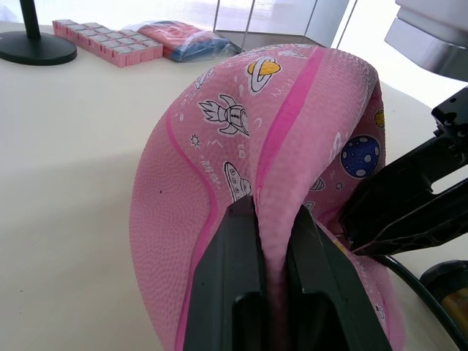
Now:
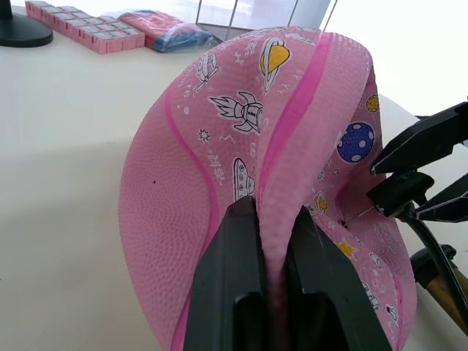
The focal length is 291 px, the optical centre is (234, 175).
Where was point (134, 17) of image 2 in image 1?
[153, 29]
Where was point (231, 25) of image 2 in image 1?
[248, 30]
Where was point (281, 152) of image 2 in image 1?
moved
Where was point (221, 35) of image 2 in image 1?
[239, 41]
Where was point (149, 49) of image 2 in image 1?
[167, 59]
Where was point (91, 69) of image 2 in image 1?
[110, 82]
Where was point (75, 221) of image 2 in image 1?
[90, 233]
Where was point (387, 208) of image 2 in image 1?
moved
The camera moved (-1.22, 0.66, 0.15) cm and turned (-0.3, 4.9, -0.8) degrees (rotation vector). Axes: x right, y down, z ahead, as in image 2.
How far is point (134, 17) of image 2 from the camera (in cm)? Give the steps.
Same point in image 1: (153, 29)
Lens distortion: small
With the camera's turn undone = (153, 29) rotated by (0.3, -4.9, 0.8) degrees = (127, 22)
Disparity in x = 127 - 134 = -7 px, too small to triangulate
Depth: about 46.6 cm
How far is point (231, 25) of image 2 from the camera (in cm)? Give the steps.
Same point in image 1: (248, 30)
Lens distortion: small
With the camera's turn undone = (248, 30) rotated by (0.3, -4.9, 0.8) degrees = (225, 28)
Disparity in x = 225 - 231 = -6 px, too small to triangulate
Depth: about 66.7 cm
